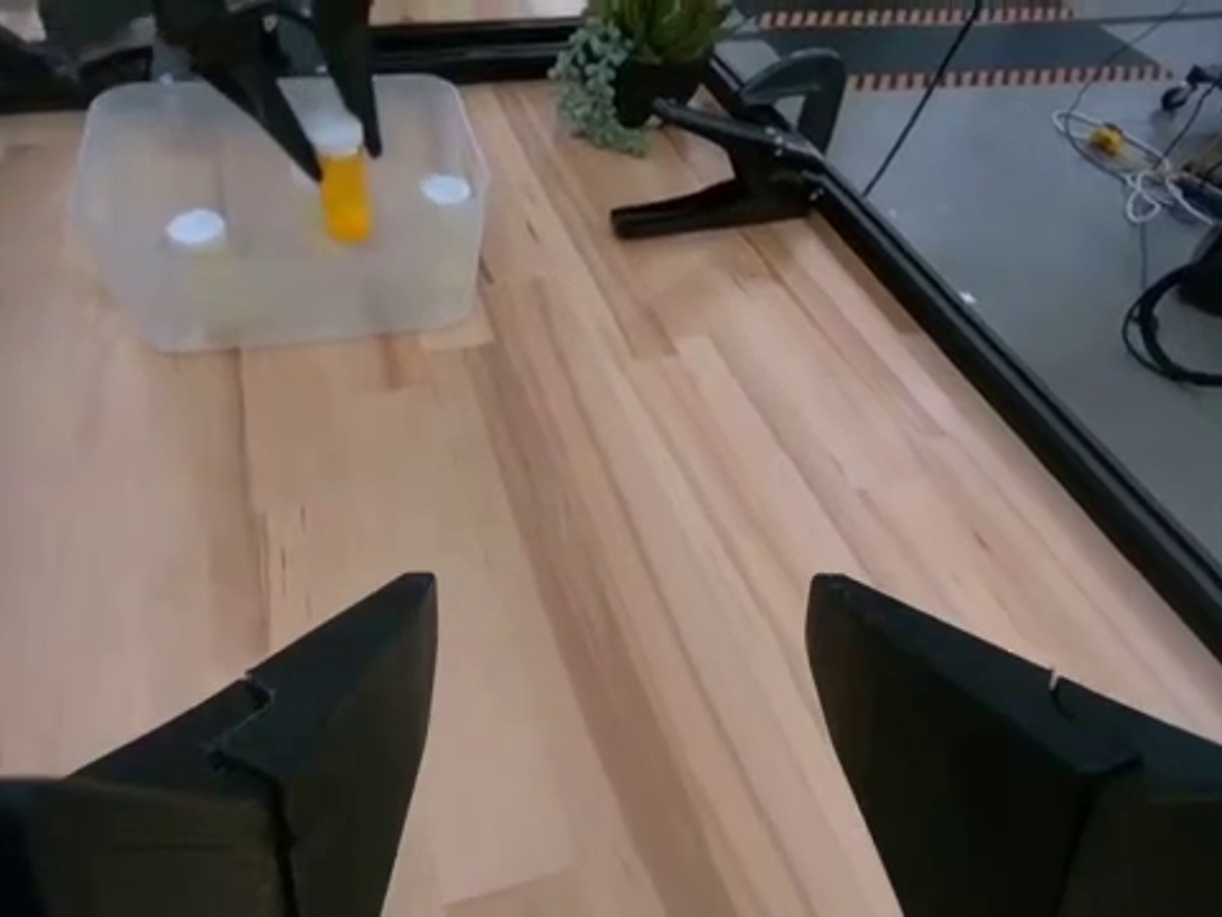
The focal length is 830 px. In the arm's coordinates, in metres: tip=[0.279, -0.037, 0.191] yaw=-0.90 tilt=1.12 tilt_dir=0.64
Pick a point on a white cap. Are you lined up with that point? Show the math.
White cap: at (194, 230)
Going straight down, the gripper lands: below the image
Offset right in the image ≈ -0.175 m
Offset up in the image ≈ 0.288 m
Image right, in the arm's axes = (cos(yaw), sin(yaw)) = (cos(-0.90), sin(-0.90)) = (0.622, -0.783)
Image up, in the arm's axes = (-sin(yaw), cos(yaw)) = (0.783, 0.622)
Move = offset right · image right + offset up · image up = -0.175 · (0.622, -0.783) + 0.288 · (0.783, 0.622) = (0.117, 0.316) m
Target = tip + move = (0.279, -0.037) + (0.117, 0.316) = (0.396, 0.279) m
Length of the move = √(0.117² + 0.316²) = 0.337 m
Lined up (within 0.02 m)? 0.337 ≥ 0.02, so no
